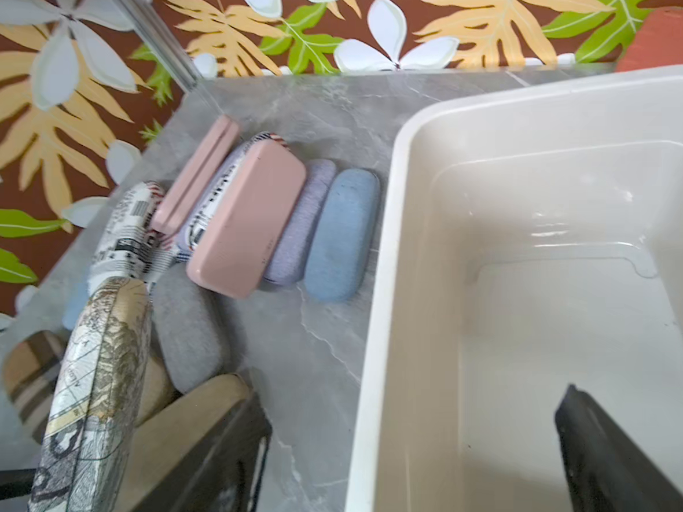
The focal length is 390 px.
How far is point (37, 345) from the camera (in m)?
0.47
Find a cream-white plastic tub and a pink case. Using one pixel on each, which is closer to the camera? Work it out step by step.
Cream-white plastic tub: at (620, 244), depth ≈ 37.0 cm
Pink case: at (246, 227), depth ≈ 42.0 cm
Depths: 37.0 < 42.0
Closer to the camera: cream-white plastic tub
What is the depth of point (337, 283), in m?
0.41
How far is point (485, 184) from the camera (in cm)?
32.8
